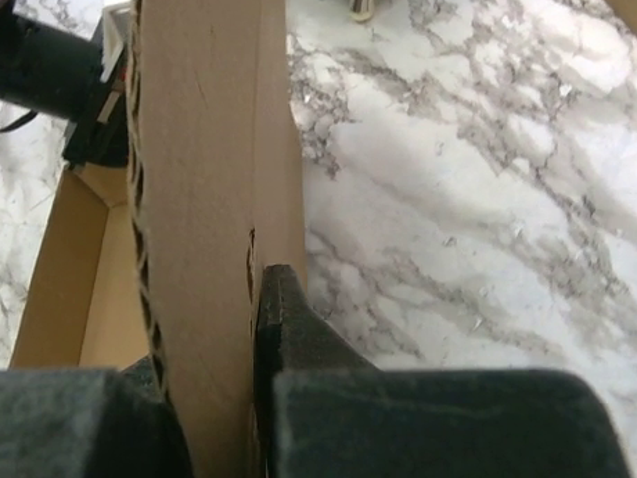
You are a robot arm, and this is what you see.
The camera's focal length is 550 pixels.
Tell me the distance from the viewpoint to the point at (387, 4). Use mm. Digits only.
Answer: 501
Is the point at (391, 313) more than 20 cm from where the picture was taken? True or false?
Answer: True.
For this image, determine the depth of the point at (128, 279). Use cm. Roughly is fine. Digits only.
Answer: 43
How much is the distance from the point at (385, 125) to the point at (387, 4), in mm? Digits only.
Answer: 141
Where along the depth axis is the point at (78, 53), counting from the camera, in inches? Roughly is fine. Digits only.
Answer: 13
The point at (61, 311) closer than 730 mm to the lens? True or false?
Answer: True.
